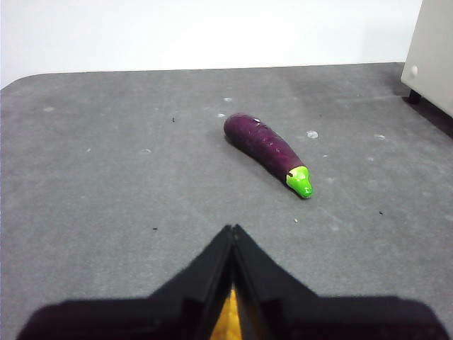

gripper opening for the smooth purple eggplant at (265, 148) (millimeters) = 39
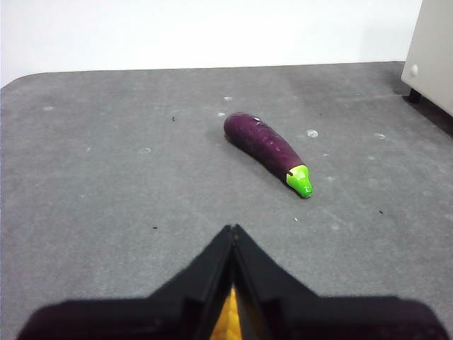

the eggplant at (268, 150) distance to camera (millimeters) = 365
